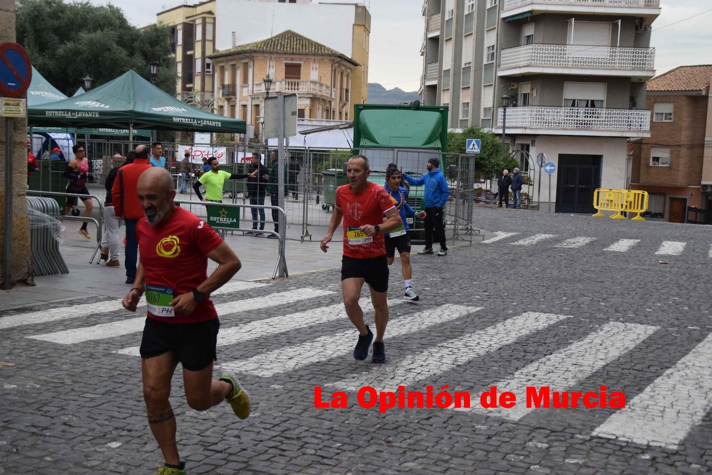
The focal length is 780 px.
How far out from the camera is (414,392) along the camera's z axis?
5.98 metres

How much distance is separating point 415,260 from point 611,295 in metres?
4.20

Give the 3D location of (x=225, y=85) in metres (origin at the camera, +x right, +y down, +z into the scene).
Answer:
(-11.82, -13.73, 71.00)

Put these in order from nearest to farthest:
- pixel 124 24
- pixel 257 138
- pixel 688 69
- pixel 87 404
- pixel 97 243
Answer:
pixel 87 404 < pixel 97 243 < pixel 124 24 < pixel 688 69 < pixel 257 138

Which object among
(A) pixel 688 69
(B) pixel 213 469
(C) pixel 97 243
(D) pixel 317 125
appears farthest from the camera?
(A) pixel 688 69

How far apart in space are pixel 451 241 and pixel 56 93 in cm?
1166

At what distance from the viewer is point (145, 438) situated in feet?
15.9

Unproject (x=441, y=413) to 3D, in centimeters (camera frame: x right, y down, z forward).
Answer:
(60, 124, 550)

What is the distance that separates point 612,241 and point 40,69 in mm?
31299

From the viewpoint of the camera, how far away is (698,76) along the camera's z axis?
171 ft

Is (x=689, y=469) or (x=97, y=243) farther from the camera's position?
(x=97, y=243)

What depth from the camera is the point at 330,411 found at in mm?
5496

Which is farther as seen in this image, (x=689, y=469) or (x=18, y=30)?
(x=18, y=30)

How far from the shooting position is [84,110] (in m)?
17.6

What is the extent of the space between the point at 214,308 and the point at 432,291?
6.95 meters

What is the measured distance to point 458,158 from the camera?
1798 centimetres

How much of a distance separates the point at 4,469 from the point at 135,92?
15.6 m

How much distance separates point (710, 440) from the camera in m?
5.11

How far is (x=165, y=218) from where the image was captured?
4211 millimetres

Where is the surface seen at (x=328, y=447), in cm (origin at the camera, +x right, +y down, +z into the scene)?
(-17, 128, 477)

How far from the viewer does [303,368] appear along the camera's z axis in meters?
6.64

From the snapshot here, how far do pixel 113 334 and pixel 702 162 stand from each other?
4917cm
